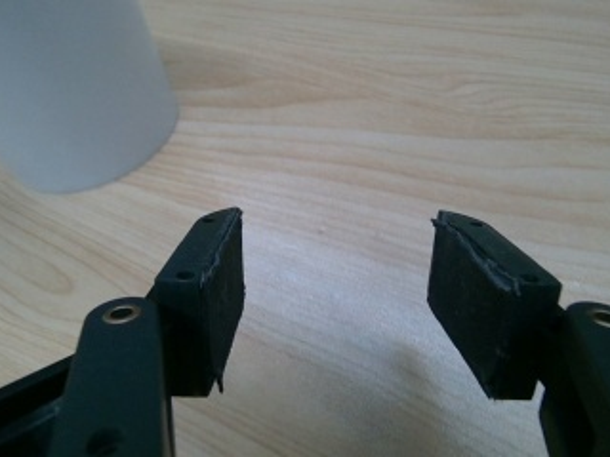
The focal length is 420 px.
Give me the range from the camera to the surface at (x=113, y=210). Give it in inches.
6.5 inches
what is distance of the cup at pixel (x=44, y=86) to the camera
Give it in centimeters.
13.7 centimeters
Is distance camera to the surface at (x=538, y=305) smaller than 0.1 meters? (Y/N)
Y
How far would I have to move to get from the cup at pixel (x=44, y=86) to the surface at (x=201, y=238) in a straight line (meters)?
0.094 meters
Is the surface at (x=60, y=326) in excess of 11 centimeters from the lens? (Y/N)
Y
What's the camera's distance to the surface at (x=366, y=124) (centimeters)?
18.2 centimeters
